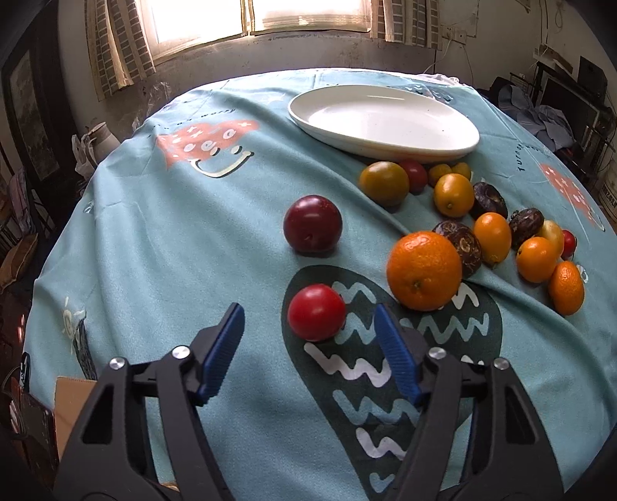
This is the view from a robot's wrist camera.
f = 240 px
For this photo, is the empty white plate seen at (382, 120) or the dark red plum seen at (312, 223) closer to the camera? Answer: dark red plum
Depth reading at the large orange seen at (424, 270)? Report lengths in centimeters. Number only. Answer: 11.2
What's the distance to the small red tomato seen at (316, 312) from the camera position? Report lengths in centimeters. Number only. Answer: 11.5
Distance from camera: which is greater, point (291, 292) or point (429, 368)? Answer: point (291, 292)
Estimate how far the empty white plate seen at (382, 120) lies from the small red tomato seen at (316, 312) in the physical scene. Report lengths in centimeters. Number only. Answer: 29.6
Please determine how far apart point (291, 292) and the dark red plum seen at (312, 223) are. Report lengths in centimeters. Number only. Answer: 4.4
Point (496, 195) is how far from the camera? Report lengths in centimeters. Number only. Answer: 16.7
